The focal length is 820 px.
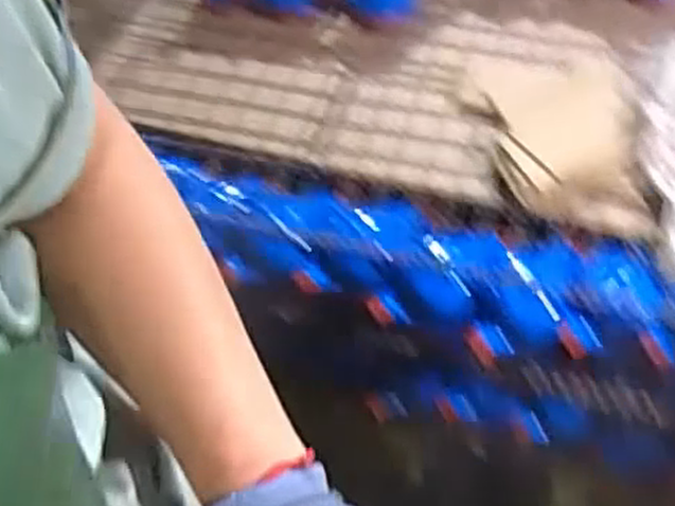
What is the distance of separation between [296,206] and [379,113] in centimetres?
14.2

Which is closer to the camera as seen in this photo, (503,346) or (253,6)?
(503,346)

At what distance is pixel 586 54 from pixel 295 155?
353 millimetres

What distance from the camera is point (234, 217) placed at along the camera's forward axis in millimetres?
855

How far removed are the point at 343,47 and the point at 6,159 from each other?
2.239 feet

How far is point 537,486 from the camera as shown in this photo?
1165 millimetres

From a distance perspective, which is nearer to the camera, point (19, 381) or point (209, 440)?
point (19, 381)

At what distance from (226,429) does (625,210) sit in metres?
0.51

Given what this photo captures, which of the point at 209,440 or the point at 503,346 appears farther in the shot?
the point at 503,346

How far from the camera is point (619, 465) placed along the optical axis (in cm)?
85.8

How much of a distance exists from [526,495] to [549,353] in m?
0.50

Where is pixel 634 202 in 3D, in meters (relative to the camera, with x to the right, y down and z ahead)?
(0.285, -0.048, 0.768)

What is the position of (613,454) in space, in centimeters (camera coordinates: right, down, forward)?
(28.7, 21.0, 84.4)

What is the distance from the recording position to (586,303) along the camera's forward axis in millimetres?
742

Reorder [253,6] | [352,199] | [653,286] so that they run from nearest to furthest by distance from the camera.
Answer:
[653,286] → [352,199] → [253,6]

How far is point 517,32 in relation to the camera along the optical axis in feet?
3.12

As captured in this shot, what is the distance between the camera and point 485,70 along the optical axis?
910mm

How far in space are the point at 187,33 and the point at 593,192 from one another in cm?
52.8

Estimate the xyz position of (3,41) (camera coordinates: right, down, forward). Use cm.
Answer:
(-11.6, -7.4, 29.5)

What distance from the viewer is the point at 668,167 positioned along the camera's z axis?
29.94 inches

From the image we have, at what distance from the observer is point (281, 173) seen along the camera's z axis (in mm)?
868

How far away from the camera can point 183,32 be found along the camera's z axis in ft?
3.28

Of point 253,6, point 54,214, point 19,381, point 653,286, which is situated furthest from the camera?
point 253,6
